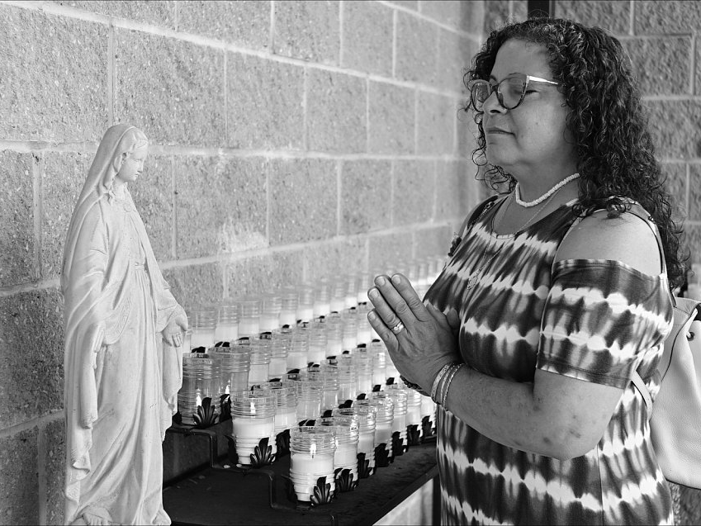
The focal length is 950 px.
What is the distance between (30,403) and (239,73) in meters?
1.35

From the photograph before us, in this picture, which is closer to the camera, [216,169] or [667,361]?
[667,361]

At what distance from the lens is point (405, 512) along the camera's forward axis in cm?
466

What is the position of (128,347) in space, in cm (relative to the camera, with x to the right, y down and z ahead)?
(-40, 15, 172)

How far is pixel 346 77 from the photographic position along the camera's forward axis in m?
3.80

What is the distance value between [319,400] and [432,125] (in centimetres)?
272

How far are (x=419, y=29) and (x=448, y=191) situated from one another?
0.95 m

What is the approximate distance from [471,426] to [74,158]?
43.0 inches

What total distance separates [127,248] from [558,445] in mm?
846

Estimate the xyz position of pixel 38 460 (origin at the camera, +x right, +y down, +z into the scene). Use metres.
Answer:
(-0.67, 0.42, 2.06)

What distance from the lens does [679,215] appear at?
490 centimetres

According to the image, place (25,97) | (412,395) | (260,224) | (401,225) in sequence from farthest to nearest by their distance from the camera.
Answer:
1. (401,225)
2. (260,224)
3. (412,395)
4. (25,97)

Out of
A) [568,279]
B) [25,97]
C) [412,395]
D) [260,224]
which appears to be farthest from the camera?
[260,224]

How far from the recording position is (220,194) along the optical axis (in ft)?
9.57

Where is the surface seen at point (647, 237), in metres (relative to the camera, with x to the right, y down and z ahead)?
(0.52, -0.04, 1.66)

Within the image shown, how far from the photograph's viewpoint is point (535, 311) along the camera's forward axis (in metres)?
1.72

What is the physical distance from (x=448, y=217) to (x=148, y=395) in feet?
11.7

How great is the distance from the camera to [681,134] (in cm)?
498

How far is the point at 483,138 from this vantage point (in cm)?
222

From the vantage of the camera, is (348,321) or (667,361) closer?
(667,361)

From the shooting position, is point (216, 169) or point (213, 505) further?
point (216, 169)

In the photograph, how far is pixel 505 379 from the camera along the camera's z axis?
69.7 inches

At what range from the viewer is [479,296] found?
1824 millimetres
